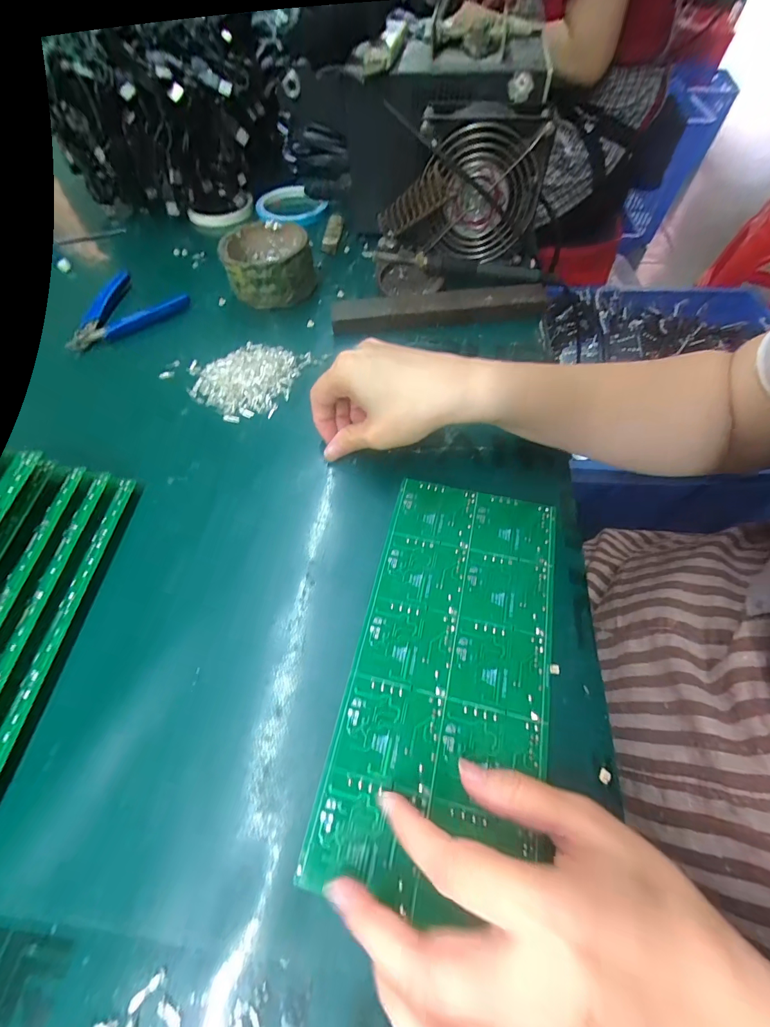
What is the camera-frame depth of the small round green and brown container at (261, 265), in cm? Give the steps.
Edges: (220, 261), (314, 261)
Physical span parallel to the image plane ≈ 9.6 cm
Span in the image = 314 − 220 = 94 px
Focal length ≈ 400 px
Depth = focal length × physical span / span in the image = 400 × 9.6 / 94 = 40.9 cm
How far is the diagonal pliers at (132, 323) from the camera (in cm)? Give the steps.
Edges: (67, 347), (189, 296)
Physical span parallel to the image plane ≈ 13.4 cm
Span in the image = √((189 − 67)² + (347 − 296)²) = 132 px
Depth = focal length × physical span / span in the image = 400 × 13.4 / 132 = 40.6 cm
